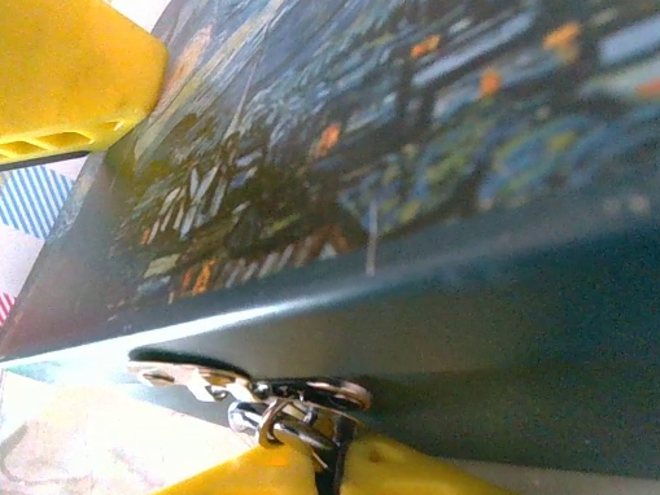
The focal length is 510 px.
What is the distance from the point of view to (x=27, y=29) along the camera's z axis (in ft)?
0.36

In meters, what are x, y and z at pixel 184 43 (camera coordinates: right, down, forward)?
(-0.034, -0.048, 0.121)

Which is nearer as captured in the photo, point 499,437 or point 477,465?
point 499,437

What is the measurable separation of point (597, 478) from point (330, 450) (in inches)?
1.83

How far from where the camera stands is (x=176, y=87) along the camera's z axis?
108 mm

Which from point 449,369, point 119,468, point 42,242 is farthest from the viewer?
point 42,242

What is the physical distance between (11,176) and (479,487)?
0.67 meters

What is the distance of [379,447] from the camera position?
8.1 centimetres

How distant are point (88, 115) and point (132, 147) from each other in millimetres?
11

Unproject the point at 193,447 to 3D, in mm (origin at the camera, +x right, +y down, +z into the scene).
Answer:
(-50, 73, 182)

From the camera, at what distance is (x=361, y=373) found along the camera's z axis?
0.205 ft

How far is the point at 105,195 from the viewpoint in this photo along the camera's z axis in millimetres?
115

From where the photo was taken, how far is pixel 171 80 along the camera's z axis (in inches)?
4.48

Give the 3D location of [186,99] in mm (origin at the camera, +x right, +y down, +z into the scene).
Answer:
(-28, -28, 98)

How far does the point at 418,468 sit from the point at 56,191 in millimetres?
657

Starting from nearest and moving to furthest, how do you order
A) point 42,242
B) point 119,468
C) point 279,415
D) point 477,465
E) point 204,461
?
point 279,415 < point 477,465 < point 204,461 < point 119,468 < point 42,242

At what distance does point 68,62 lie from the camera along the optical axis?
0.11 metres

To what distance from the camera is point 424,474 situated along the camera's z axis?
2.82 inches

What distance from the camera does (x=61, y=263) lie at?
121 mm

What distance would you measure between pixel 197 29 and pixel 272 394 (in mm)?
85

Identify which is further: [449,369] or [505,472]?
[505,472]

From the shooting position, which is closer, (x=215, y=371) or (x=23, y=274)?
(x=215, y=371)

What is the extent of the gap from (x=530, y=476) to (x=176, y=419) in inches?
5.83
